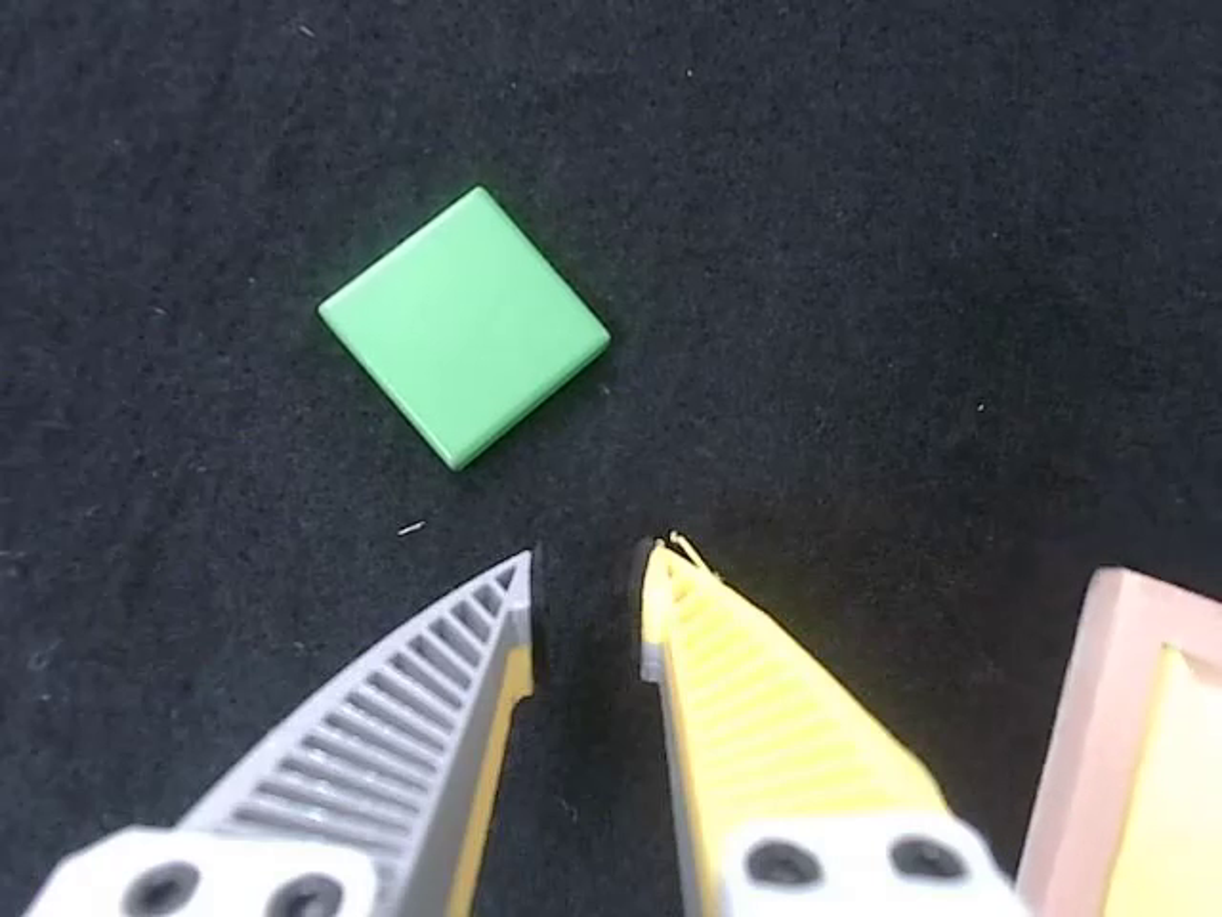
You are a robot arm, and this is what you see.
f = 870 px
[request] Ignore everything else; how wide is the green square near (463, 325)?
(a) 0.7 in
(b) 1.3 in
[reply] b
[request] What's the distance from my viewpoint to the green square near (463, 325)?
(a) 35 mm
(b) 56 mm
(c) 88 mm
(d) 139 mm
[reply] d
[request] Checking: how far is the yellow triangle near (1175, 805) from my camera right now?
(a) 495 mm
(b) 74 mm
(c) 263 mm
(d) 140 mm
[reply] d
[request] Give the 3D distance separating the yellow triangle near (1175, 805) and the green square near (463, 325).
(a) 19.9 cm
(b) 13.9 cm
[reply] b
